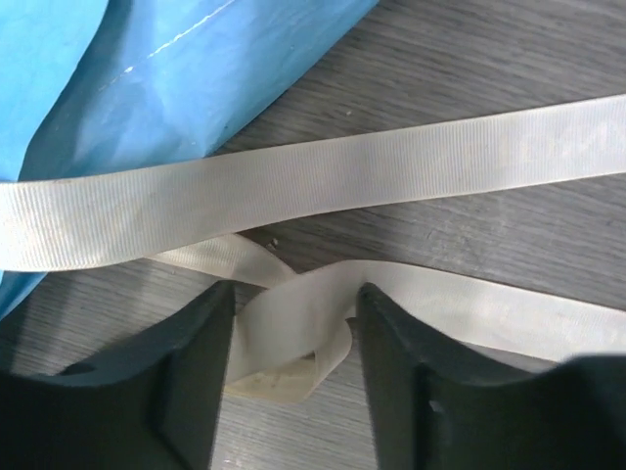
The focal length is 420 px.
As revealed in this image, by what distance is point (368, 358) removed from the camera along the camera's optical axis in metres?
0.12

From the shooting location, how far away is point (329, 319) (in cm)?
14.6

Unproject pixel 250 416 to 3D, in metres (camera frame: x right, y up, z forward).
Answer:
(-0.025, -0.073, 0.168)

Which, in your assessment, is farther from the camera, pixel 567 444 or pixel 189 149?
pixel 189 149

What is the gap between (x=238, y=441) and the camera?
17.2 centimetres

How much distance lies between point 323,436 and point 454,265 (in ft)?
0.28

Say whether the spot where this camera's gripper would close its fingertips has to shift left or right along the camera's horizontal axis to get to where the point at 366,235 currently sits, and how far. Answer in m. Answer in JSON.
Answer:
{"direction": "right", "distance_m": 0.025}

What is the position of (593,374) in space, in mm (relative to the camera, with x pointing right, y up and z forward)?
(23, -11, 34)

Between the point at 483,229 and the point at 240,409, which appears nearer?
the point at 483,229

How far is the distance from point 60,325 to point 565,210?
0.621ft

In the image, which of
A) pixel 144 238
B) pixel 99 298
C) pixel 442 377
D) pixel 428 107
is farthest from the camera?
pixel 99 298

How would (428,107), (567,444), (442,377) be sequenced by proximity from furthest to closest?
(428,107)
(442,377)
(567,444)

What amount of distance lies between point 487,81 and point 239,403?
0.477 feet

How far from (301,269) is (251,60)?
7.4cm

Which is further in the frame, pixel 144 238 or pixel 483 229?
pixel 483 229

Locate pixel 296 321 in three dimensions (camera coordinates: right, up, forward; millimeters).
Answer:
(-5, -30, 144)

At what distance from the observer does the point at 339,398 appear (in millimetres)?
163

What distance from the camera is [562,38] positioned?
0.13 metres

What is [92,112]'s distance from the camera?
99mm

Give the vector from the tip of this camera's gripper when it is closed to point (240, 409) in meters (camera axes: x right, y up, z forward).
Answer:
(-0.022, -0.050, 0.019)

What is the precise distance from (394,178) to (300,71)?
4.8 cm

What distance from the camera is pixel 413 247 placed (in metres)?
0.14

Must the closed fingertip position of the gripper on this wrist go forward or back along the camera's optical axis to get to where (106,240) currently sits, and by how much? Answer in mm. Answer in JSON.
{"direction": "back", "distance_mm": 46}

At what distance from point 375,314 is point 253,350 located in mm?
55

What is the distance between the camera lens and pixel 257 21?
96mm

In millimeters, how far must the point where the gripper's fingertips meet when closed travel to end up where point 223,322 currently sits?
32

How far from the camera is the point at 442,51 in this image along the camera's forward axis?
0.13 meters
